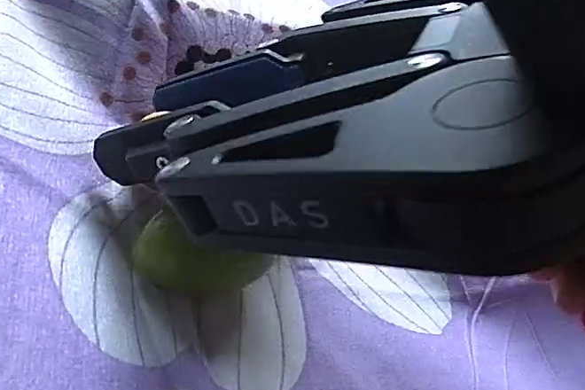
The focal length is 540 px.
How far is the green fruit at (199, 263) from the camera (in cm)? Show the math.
Real span ≈ 3.5 cm
Edges: (138, 236), (245, 285)
Span in pixels = √((245 − 138)² + (285 − 236)²) = 118 px
Distance = focal length × real span / span in pixels = 540 × 3.5 / 118 = 16.0 cm
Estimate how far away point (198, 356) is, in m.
0.153
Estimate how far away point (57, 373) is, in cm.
11.6
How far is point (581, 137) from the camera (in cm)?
5.9
